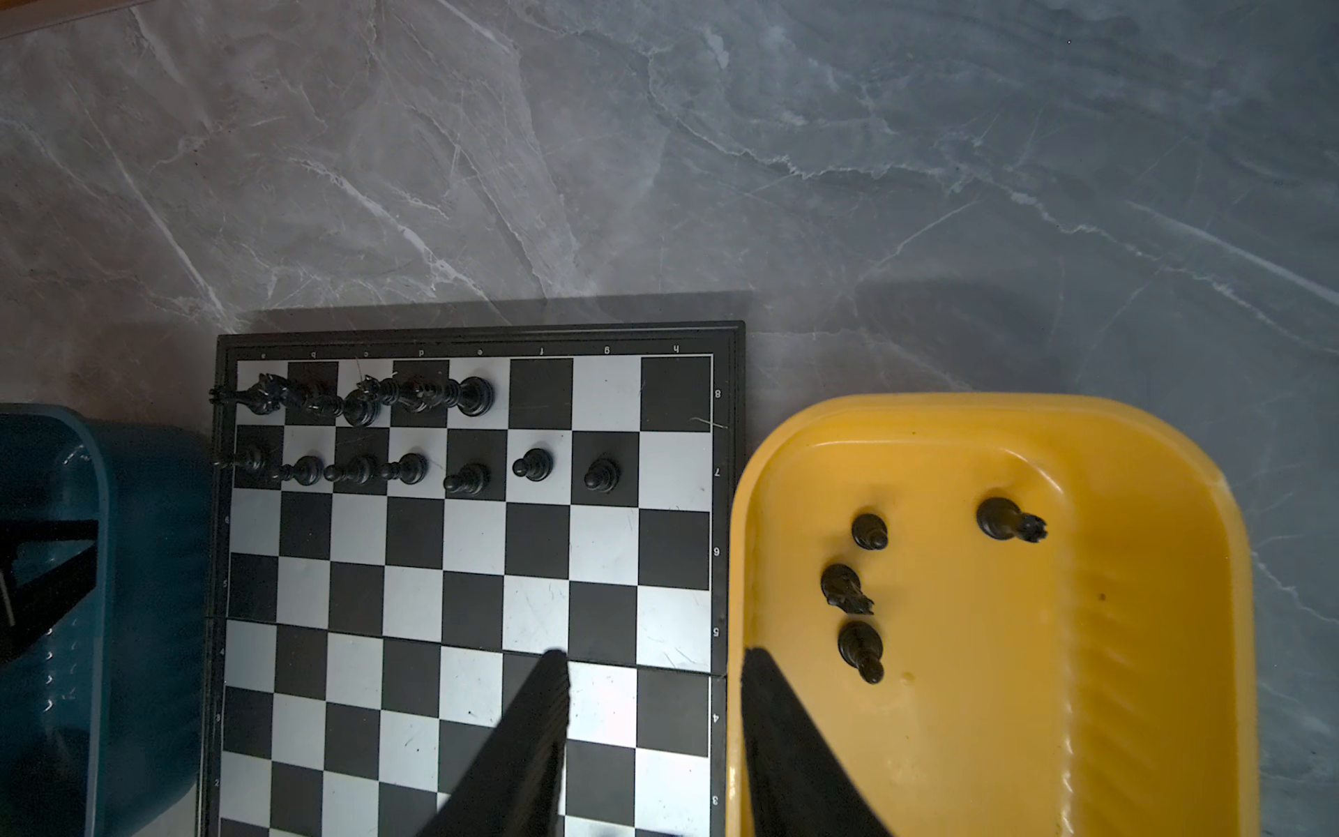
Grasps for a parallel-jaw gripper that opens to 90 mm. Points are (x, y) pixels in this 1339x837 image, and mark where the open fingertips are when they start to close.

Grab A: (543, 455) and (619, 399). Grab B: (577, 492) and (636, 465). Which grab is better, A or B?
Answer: B

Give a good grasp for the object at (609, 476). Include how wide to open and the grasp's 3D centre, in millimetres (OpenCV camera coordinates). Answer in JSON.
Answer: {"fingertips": [[576, 485], [633, 466]], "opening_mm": 31, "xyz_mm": [-24, 33, 231]}

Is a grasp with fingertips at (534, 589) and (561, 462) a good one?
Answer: No

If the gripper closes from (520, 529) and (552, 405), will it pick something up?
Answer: Yes

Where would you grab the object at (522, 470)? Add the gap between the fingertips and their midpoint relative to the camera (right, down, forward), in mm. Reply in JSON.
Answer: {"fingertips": [[499, 451], [578, 478]], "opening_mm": 44, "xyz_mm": [-58, 28, 238]}

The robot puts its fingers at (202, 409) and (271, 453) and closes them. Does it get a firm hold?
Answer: No

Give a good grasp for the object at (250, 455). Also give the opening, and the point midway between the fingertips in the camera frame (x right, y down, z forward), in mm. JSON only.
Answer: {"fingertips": [[217, 437], [287, 483]], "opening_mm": 56, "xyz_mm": [-233, 30, 273]}

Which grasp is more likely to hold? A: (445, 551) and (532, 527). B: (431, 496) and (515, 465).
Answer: B

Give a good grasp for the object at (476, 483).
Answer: [[446, 492], [498, 467]]

